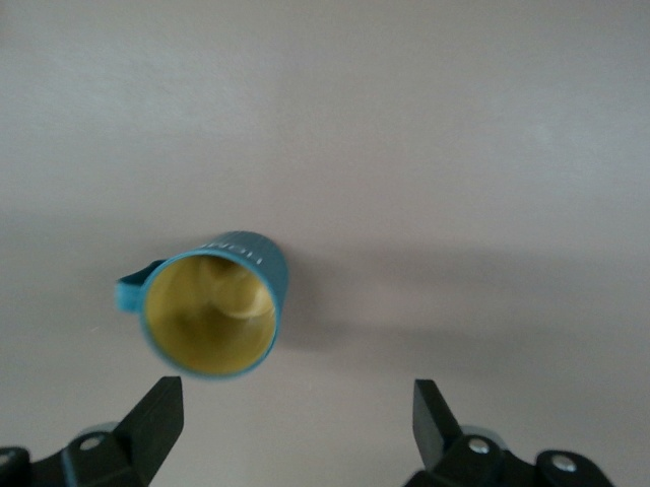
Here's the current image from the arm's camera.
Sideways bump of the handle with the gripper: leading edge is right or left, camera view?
left
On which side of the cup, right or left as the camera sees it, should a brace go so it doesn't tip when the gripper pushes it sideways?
left
